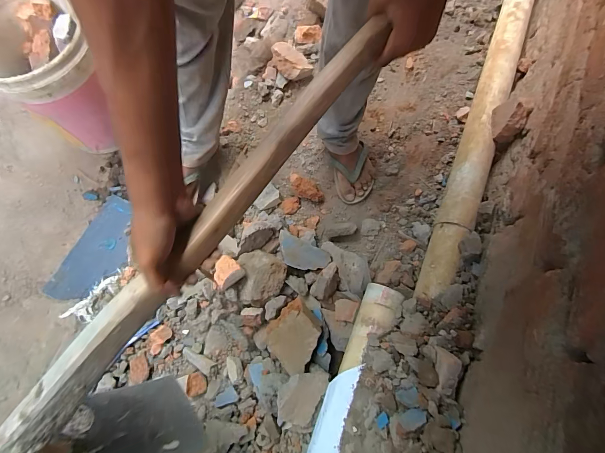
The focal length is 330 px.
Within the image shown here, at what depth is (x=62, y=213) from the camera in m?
1.029

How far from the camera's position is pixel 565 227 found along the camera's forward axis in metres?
0.412

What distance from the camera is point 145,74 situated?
0.971 feet

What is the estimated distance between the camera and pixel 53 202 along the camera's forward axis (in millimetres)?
1044

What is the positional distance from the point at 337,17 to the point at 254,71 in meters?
0.532

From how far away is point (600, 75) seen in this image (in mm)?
486

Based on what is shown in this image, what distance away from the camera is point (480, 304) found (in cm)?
56.2

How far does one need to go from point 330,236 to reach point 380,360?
1.230 ft

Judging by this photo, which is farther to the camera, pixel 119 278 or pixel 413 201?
pixel 413 201

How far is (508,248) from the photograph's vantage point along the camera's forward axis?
54.5 cm

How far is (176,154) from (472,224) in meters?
0.577

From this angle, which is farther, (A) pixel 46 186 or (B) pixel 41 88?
(A) pixel 46 186

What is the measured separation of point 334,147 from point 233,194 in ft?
1.791

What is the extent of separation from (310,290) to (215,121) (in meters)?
0.452

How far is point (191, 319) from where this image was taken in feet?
2.449

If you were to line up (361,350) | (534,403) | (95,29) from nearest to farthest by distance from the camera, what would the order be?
(95,29)
(534,403)
(361,350)

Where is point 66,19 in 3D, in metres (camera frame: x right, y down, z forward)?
(-0.571, -0.500, 0.787)

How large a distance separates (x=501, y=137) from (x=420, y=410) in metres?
0.590

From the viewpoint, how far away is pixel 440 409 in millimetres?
468

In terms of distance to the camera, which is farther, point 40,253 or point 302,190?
point 40,253

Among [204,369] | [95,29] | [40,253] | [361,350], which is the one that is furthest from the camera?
[40,253]

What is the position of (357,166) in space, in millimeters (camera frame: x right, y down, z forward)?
(147, -160, 874)

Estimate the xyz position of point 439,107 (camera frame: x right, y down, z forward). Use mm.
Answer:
(407, -356, 970)
